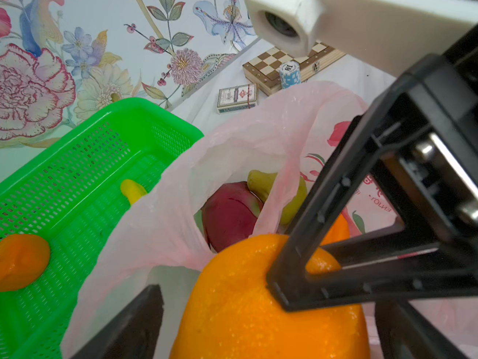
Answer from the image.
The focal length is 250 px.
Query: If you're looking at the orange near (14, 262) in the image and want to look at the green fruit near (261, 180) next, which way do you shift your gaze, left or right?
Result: right
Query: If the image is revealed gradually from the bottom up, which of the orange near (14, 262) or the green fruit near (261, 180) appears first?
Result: the orange
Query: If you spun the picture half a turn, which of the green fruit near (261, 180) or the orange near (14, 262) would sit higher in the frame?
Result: the orange
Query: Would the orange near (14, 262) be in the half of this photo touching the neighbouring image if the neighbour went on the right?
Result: no
